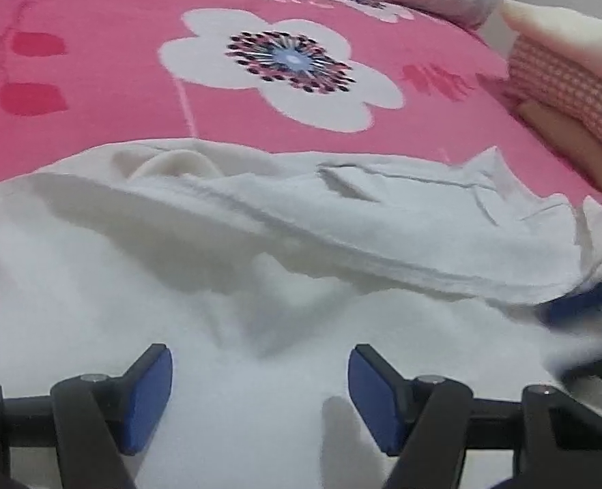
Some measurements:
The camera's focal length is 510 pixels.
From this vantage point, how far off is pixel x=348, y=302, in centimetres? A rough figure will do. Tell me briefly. I'd say 20 centimetres.
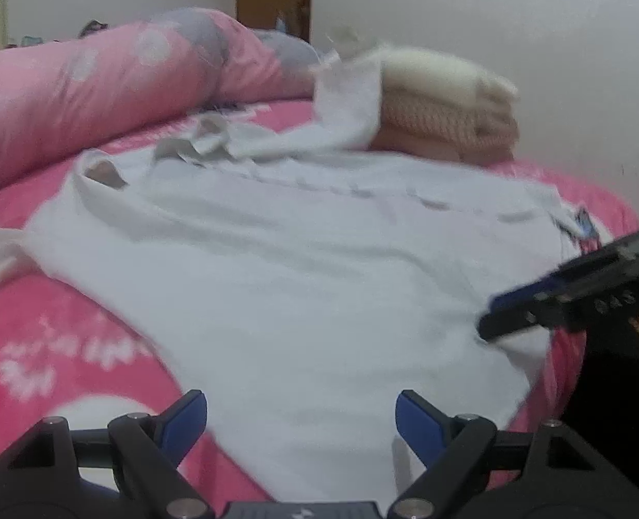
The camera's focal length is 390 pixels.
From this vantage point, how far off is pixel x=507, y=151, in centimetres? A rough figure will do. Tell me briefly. I'd say 64 centimetres.
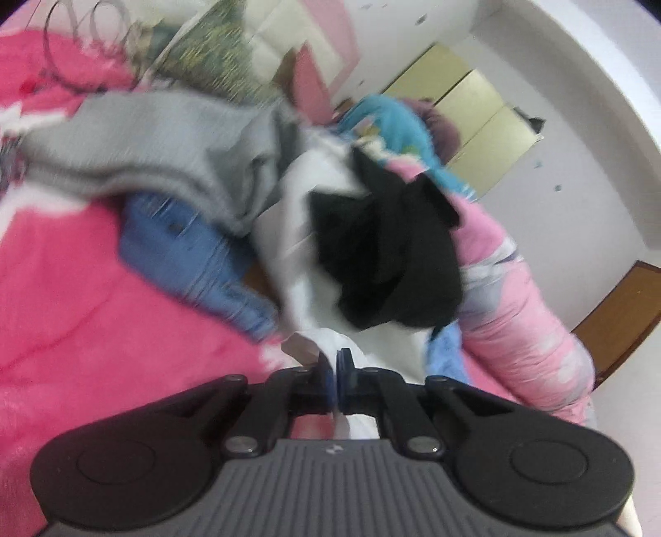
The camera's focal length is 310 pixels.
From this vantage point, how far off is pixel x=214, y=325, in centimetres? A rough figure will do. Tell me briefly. I'd say 21 centimetres.
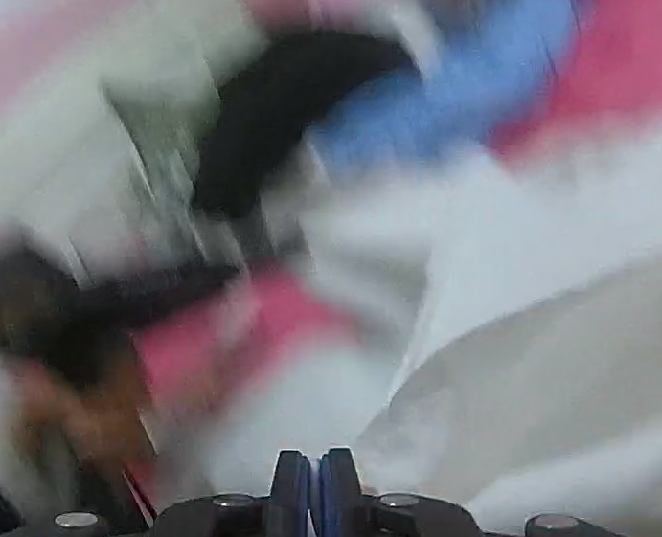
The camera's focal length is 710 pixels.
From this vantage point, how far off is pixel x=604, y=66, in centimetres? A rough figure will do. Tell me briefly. I'd say 53 centimetres.
